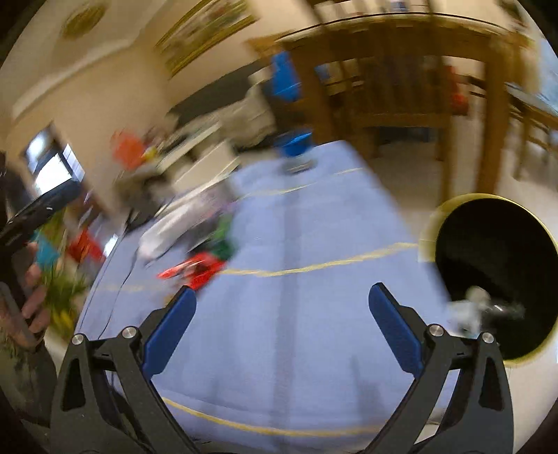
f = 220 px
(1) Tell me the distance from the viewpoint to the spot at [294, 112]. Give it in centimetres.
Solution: 125.4 centimetres
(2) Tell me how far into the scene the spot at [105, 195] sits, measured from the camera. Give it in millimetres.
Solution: 2562 millimetres
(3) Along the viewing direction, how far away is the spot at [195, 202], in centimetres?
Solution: 30.3 centimetres
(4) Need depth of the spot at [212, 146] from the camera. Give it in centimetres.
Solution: 156.2 centimetres
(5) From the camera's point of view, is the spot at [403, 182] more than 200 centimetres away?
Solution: Nope
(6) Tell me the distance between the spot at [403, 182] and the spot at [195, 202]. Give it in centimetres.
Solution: 98.7 centimetres
